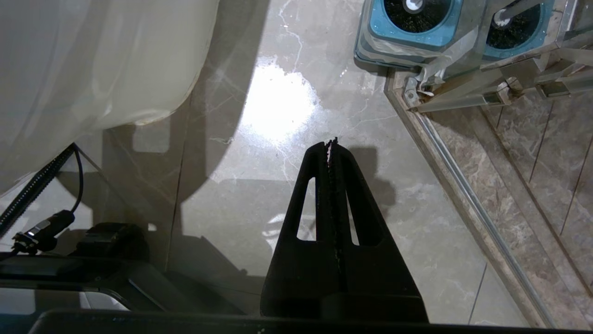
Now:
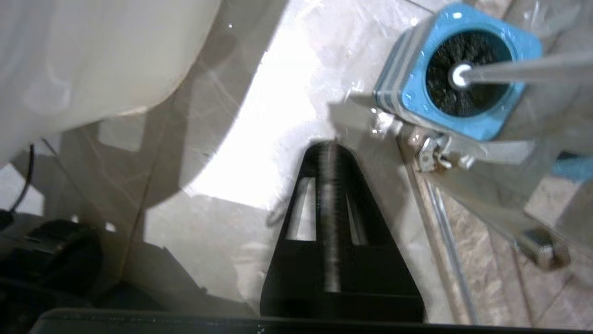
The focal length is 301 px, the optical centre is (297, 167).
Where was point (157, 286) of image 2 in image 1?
[201, 276]
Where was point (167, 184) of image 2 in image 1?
[196, 176]
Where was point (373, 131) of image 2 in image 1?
[362, 88]
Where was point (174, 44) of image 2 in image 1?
[187, 46]
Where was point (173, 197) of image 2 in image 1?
[202, 186]
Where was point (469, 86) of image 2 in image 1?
[422, 7]
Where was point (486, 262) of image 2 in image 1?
[492, 181]
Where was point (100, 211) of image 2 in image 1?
[141, 213]
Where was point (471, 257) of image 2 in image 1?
[477, 179]
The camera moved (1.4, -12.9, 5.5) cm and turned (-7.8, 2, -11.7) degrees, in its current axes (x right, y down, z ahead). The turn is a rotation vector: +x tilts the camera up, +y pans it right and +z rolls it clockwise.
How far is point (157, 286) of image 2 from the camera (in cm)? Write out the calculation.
Match in image 1: (201, 276)
Lens distortion: small
With the camera's turn undone = (201, 276) rotated by (7.8, -2, 11.7) degrees = (177, 211)
Disparity in y = 211 - 286 = -75 px
Pixels from centre = 211 - 167 = 44 px
Depth = (focal length * move down - pixels from centre * move ahead) / disparity = (301 * (-12.9) - 44 * 5.5) / (-75) = (-3882.9 - 242) / (-75) = -4124.9 / (-75) = 55.0 cm
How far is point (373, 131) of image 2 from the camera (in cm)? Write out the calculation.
Match in image 1: (362, 88)
Lens distortion: small
With the camera's turn undone = (362, 88) rotated by (7.8, -2, 11.7) degrees = (373, 58)
Disparity in y = 58 - 131 = -73 px
Pixels from centre = 58 - 167 = -109 px
Depth = (focal length * move down - pixels from centre * move ahead) / disparity = (301 * (-12.9) - (-109) * 5.5) / (-73) = (-3882.9 - (-599.5)) / (-73) = -3283.4 / (-73) = 45.0 cm
